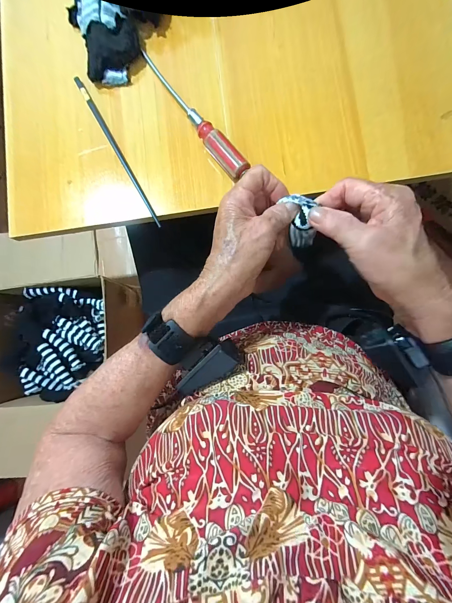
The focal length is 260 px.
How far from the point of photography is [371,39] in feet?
1.059

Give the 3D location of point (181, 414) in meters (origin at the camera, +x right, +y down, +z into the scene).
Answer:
(-0.040, 0.103, 0.241)

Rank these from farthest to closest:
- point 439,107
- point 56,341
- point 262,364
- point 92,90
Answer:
1. point 56,341
2. point 92,90
3. point 439,107
4. point 262,364

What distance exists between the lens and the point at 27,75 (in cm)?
36.5

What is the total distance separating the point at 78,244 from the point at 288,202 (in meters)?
0.554

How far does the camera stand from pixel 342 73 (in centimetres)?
32.7

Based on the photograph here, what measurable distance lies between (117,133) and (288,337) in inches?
13.32

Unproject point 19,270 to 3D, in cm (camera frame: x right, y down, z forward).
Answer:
(-48.7, -7.3, 62.4)

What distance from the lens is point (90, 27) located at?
1.114 feet

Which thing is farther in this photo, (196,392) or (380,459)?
(196,392)

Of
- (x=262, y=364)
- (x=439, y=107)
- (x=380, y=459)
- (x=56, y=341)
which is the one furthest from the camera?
(x=56, y=341)

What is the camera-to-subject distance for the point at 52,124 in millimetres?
357

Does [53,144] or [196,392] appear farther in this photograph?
[53,144]

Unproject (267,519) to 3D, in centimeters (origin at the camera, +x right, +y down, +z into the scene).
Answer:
(2.5, 13.5, 16.3)

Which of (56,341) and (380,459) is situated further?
(56,341)

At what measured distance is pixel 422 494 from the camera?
17.3 cm

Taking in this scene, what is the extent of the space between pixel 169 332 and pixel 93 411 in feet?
0.338

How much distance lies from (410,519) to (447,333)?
13.2cm

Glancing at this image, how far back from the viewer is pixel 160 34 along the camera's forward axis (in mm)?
353

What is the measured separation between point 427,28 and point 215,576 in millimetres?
564

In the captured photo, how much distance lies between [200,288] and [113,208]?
189 mm

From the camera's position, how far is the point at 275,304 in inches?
16.21

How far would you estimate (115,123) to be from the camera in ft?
1.141
